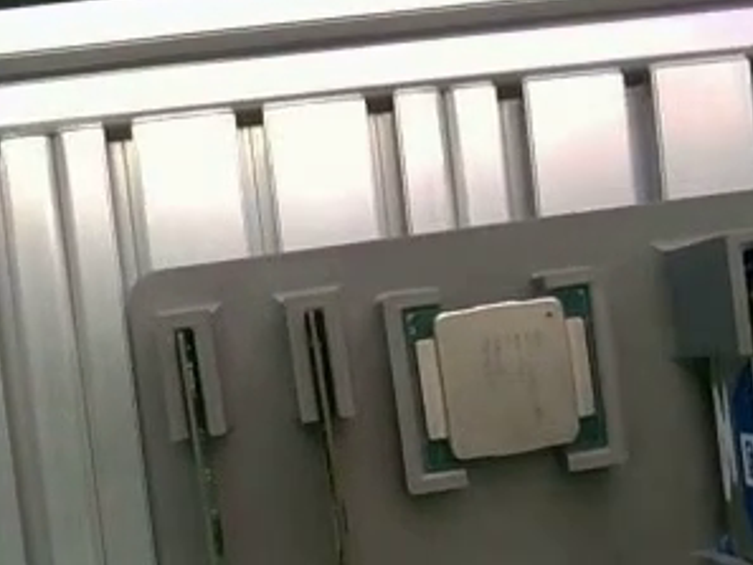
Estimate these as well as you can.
Let me know whether the square silver processor at (500, 350) exceeds 1.6 cm in width. Return a boolean.

True

What's the distance from my viewpoint to the square silver processor at (500, 350)? Round it.

29 cm.

